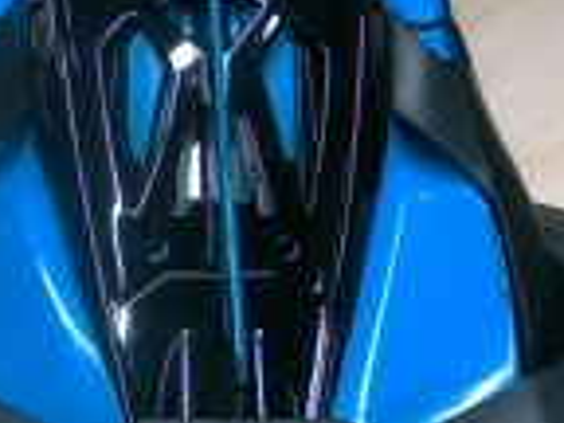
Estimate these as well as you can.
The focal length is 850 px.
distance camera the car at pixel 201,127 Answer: approximately 78 mm
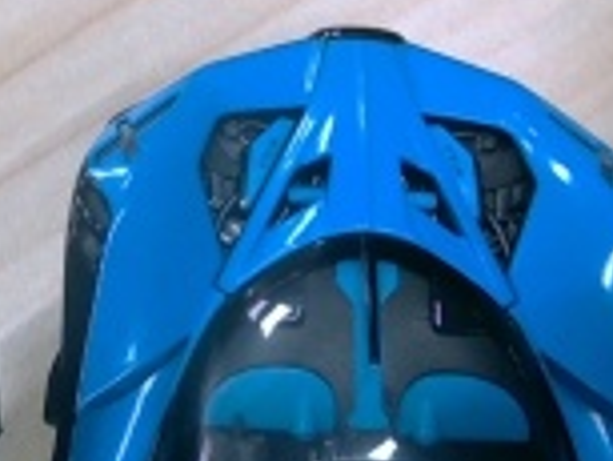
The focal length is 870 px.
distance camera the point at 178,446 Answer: approximately 75 mm
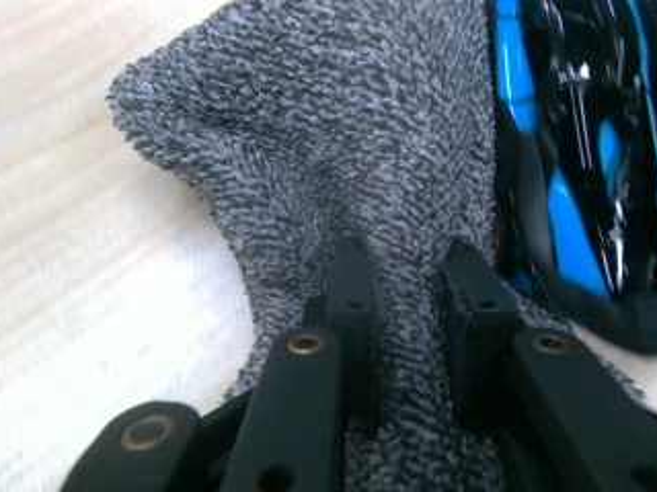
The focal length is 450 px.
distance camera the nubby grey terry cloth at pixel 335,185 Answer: approximately 85 mm
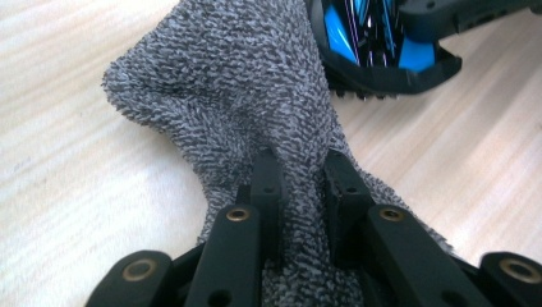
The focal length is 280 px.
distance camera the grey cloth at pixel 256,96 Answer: approximately 81 mm
